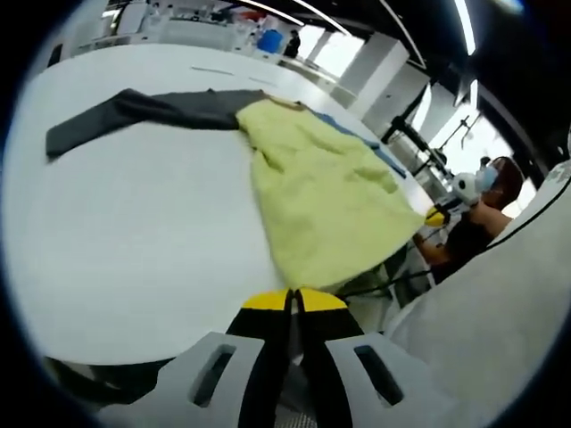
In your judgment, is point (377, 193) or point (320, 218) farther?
point (377, 193)

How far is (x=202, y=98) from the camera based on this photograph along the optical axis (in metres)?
0.255

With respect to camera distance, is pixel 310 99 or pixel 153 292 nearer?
pixel 153 292

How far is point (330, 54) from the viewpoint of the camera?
396.2 centimetres

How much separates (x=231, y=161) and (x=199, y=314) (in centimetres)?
16.0

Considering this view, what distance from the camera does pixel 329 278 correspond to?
0.161 m

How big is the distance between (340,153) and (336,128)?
167 mm

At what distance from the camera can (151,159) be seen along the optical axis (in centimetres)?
14.9

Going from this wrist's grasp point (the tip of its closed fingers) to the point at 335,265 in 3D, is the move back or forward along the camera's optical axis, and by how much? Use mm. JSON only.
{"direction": "forward", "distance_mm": 51}

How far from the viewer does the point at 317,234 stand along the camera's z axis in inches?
7.39

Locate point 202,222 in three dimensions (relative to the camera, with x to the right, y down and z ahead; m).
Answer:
(-0.075, 0.009, 0.143)

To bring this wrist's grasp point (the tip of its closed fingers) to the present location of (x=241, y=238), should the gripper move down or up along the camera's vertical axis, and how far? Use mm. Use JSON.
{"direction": "up", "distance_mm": 28}

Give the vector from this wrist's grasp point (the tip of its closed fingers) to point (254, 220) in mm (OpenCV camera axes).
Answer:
(-32, -42, 47)

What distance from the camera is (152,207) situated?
126mm

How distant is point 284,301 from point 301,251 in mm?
76

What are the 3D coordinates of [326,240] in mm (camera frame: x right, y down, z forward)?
(35, 30, 191)

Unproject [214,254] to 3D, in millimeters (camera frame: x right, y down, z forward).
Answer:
(-60, 33, 133)

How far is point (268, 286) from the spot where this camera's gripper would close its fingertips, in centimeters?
2.4

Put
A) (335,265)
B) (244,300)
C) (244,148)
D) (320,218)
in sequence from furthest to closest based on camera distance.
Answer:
(244,148) → (320,218) → (335,265) → (244,300)

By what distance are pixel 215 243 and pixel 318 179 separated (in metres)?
0.159

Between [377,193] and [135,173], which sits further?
[377,193]

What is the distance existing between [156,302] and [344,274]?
0.163 metres

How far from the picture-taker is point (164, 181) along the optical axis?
145 millimetres

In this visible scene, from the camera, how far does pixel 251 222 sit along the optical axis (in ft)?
0.549

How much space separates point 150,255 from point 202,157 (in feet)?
0.395

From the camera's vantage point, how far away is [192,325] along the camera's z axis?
0.094 metres

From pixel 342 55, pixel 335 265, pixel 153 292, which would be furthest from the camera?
pixel 342 55
